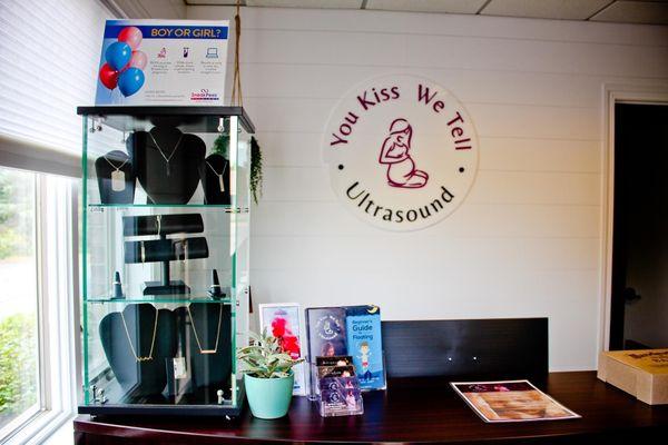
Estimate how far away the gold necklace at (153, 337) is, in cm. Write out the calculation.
Edge pixels: (120, 311), (152, 360)
Real size ≈ 18.5 cm
Size in the image = √((152 − 120)² + (360 − 311)²) = 59 px
Focal length ≈ 460 px
Distance from the camera = focal length × real size / size in the image = 460 × 18.5 / 59 = 144.2 cm
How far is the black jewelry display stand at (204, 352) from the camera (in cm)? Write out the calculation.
Edge pixels: (203, 302), (210, 388)
Real size ≈ 27.7 cm
Size in the image = √((210 − 203)² + (388 − 302)²) = 86 px
Distance from the camera = focal length × real size / size in the image = 460 × 27.7 / 86 = 148.2 cm
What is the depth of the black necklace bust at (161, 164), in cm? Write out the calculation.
Edge pixels: (165, 125), (165, 204)
Real size ≈ 26.2 cm
Size in the image = 204 − 125 = 79 px
Distance from the camera = focal length × real size / size in the image = 460 × 26.2 / 79 = 152.6 cm
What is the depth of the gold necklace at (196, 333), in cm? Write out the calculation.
Edge pixels: (189, 304), (215, 353)
Real size ≈ 18.0 cm
Size in the image = √((215 − 189)² + (353 − 304)²) = 55 px
Distance from the camera = focal length × real size / size in the image = 460 × 18.0 / 55 = 150.5 cm
